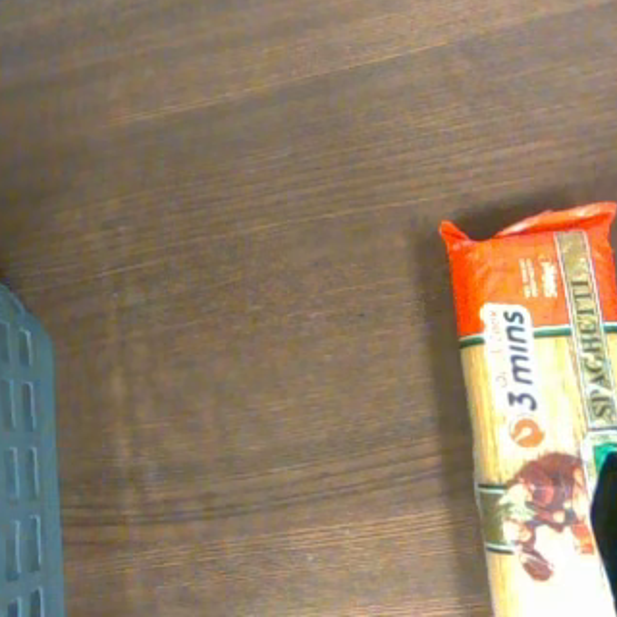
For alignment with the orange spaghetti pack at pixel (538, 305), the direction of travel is right.
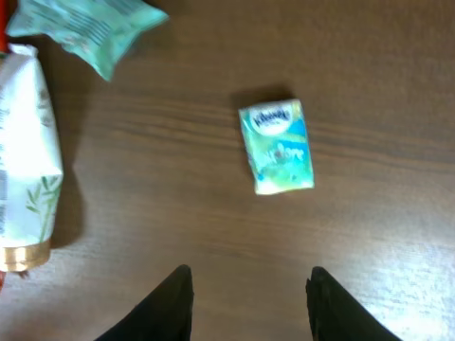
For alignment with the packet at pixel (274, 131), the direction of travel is right.
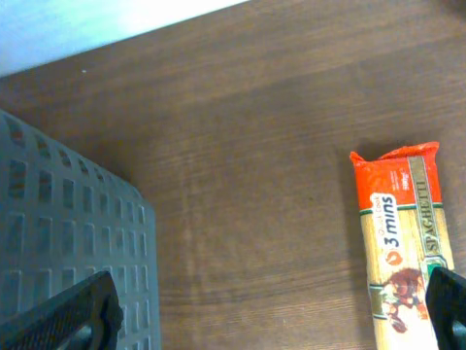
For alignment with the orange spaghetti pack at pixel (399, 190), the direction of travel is right.
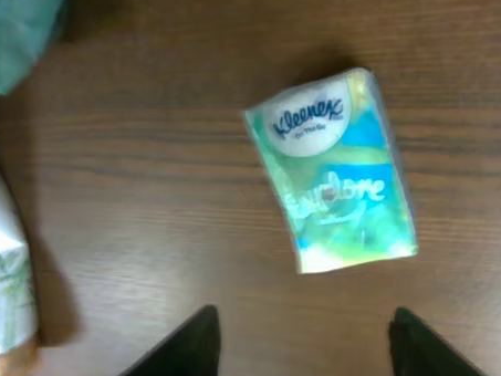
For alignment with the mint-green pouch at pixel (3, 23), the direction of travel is left.
